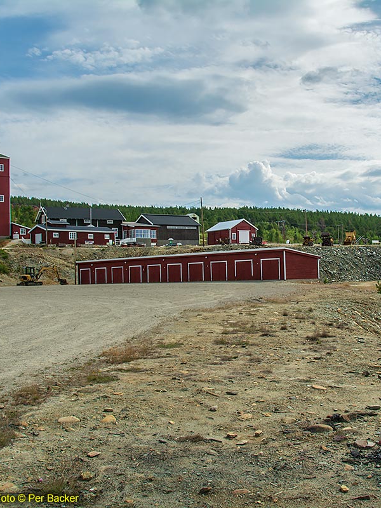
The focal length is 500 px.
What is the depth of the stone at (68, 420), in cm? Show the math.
Edges: (57, 419), (80, 419)
Physical size ≈ 31.3 cm
Apparent size = 80 − 57 = 23 px
Depth = focal length × physical size ÷ apparent size = 500 × 31.3 ÷ 23 = 680.4 cm
